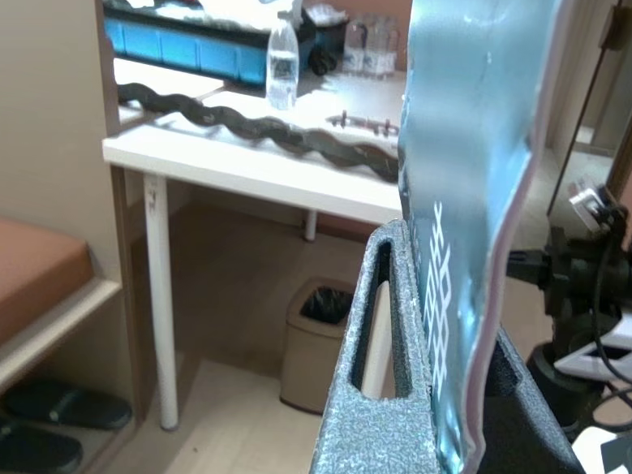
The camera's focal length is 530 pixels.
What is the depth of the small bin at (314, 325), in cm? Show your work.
Actual span ~ 34.1 cm
Opposite edges: (294, 406), (326, 279)
Span in pixels = sqrt((326 - 294)**2 + (406 - 279)**2) = 131 px
Distance = focal length * actual span / span in pixels = 530 * 34.1 / 131 = 138.0 cm
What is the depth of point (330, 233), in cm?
223.2
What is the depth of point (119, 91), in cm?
96.4
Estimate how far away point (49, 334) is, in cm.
88.4
